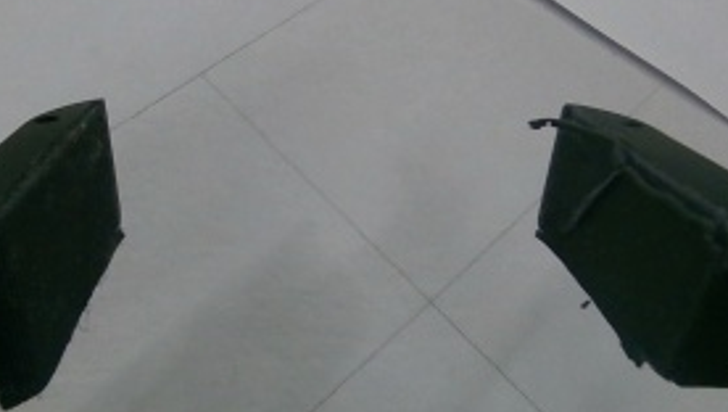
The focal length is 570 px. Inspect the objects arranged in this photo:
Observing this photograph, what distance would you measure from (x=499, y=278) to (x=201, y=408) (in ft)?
0.247

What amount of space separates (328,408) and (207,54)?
0.107 meters

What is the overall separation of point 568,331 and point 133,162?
0.116 m

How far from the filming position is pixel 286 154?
6.05 inches

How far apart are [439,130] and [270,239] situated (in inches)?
2.23

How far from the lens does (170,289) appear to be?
0.132 metres

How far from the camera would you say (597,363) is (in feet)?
0.446

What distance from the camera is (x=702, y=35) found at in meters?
0.188

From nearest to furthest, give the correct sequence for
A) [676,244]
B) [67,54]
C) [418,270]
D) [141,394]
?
[676,244] < [141,394] < [418,270] < [67,54]

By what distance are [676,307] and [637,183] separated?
16 mm

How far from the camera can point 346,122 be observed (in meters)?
0.160

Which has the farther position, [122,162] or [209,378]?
[122,162]

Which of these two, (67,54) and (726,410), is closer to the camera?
(726,410)

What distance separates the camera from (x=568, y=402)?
131 millimetres

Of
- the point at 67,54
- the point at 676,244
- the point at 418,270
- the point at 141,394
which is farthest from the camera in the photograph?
the point at 67,54

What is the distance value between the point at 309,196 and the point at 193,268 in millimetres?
35

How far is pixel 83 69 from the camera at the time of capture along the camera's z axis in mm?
160

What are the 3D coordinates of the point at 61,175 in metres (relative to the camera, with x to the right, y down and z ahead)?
(-0.042, -0.004, 0.075)

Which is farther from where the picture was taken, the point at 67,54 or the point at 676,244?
the point at 67,54

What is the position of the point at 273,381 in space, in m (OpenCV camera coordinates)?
(-0.020, 0.039, 0.125)

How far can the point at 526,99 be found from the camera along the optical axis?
0.171 meters

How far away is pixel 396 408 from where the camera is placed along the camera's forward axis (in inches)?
4.96

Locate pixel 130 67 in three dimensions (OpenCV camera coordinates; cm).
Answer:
(-7.0, -4.1, 16.2)
